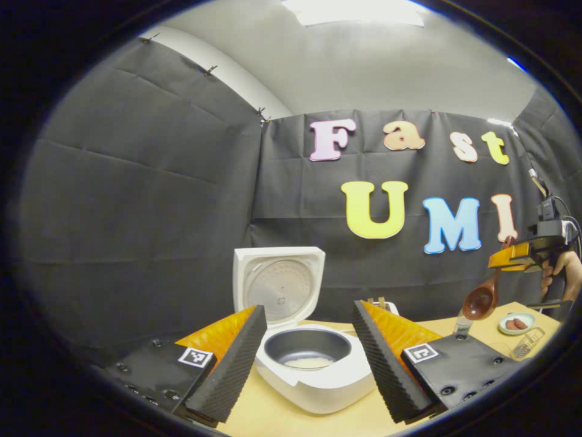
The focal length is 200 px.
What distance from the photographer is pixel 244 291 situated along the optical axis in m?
0.420

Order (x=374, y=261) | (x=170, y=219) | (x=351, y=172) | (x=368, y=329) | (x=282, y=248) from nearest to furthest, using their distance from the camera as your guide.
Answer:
1. (x=368, y=329)
2. (x=282, y=248)
3. (x=170, y=219)
4. (x=374, y=261)
5. (x=351, y=172)

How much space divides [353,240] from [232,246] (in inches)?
25.84

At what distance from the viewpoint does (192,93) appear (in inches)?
28.88

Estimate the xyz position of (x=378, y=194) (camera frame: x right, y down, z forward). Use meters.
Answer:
(0.451, -0.143, 0.921)

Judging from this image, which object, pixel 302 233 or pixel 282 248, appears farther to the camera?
pixel 302 233

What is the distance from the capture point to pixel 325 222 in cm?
100.5

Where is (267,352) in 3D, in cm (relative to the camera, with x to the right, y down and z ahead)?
(-6.6, 37.5, 37.0)

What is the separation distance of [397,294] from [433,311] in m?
0.242

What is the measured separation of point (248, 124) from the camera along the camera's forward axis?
1.196m

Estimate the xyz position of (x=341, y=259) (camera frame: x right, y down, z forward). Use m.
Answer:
(0.255, 0.236, 0.935)

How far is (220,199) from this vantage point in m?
0.988

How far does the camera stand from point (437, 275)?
706 millimetres

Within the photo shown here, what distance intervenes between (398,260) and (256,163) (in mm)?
1109

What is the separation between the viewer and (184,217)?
0.790 meters

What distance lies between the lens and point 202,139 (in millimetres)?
857

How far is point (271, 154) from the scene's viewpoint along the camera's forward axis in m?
1.261

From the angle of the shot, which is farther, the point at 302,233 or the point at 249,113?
the point at 249,113

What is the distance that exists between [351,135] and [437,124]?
58.0 cm

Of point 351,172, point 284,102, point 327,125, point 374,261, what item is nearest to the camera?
point 374,261

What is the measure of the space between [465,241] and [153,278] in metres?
1.440

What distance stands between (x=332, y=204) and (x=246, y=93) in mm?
2010
